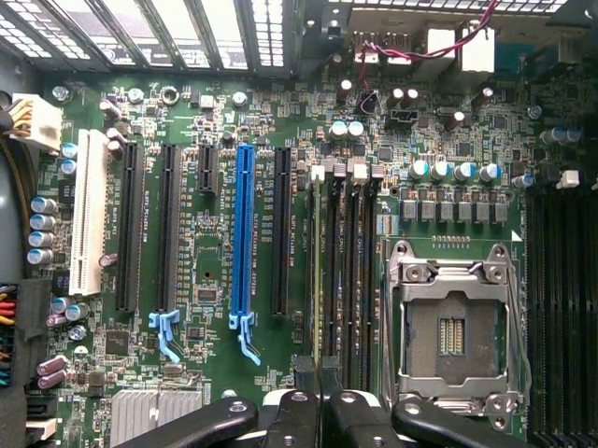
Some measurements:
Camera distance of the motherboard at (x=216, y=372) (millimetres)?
Approximately 201mm

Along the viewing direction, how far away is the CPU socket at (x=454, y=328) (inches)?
Approximately 8.0in

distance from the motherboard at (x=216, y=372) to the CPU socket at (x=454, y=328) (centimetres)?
Approximately 13.4cm

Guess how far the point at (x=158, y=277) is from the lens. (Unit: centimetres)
Approximately 19.9cm

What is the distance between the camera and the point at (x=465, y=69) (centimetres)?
Approximately 18.5cm

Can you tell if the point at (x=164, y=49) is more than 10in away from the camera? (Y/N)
N

